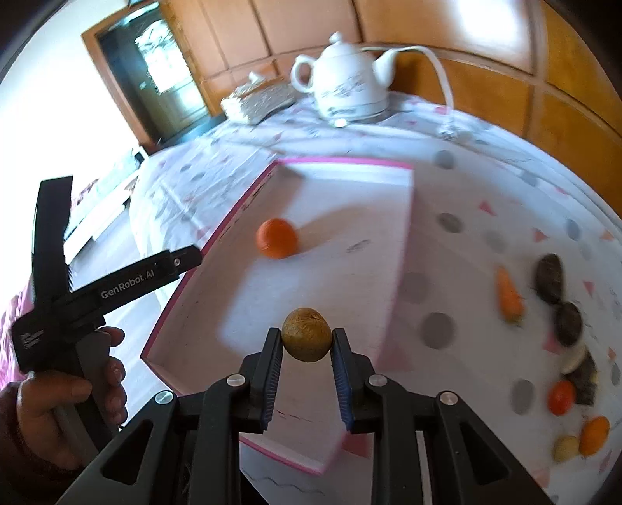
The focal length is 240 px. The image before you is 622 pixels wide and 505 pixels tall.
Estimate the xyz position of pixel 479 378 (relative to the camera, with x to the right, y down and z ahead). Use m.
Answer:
(0.132, 0.082, 0.133)

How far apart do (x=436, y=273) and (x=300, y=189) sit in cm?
19.4

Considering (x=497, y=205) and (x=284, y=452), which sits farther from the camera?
(x=497, y=205)

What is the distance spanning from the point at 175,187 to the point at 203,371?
1.354ft

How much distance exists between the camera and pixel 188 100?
9.545ft

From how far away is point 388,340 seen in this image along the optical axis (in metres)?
0.170

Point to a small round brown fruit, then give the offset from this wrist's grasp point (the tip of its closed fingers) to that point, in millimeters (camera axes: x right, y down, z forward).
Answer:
[307, 340], offset (0, -5, -24)

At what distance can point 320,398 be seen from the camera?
0.156m

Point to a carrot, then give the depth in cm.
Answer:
(509, 297), 14.7 cm

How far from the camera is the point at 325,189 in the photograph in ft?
0.929

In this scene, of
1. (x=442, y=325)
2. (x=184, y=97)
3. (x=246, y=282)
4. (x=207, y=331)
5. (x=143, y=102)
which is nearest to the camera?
(x=442, y=325)

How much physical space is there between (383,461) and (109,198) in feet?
8.247

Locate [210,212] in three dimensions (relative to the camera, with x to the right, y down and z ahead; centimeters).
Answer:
(-14.1, -8.7, 32.8)

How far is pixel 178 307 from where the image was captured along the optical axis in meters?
0.213

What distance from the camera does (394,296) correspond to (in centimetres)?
18.8

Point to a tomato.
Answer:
[562, 396]

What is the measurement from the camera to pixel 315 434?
0.461 ft

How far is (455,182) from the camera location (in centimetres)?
24.5

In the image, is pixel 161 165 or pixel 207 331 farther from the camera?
pixel 161 165

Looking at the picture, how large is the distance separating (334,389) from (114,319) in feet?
4.626
